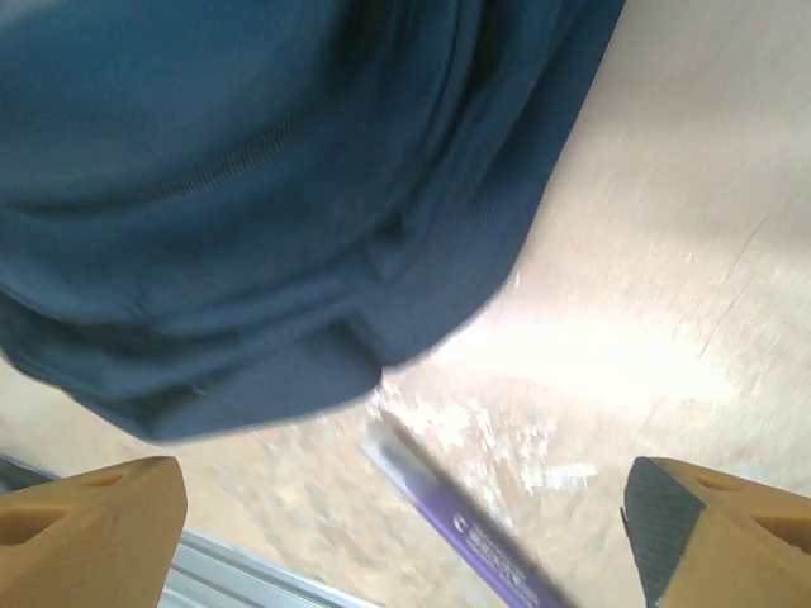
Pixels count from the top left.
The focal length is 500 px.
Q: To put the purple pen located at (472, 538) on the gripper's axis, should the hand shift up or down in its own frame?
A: Down
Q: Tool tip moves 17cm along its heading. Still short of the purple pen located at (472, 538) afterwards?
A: No
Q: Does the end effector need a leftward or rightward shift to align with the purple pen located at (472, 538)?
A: Right
